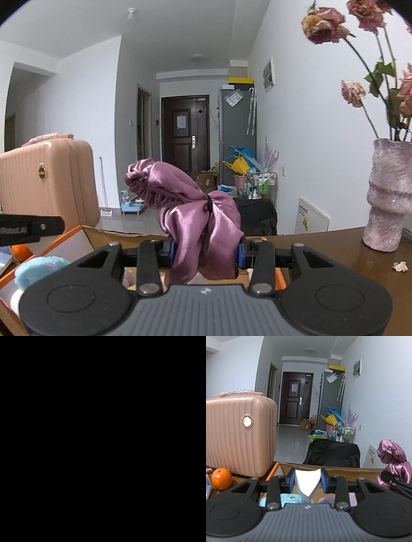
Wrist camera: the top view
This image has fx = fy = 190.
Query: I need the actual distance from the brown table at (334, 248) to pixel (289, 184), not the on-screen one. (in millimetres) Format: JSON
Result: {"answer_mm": 1248}
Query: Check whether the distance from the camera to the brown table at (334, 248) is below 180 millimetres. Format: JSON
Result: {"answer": false}
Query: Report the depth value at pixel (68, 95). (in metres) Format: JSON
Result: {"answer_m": 2.213}
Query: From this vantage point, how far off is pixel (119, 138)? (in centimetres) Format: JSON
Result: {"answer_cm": 256.0}
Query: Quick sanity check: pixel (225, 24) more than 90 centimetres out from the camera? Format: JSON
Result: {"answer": true}
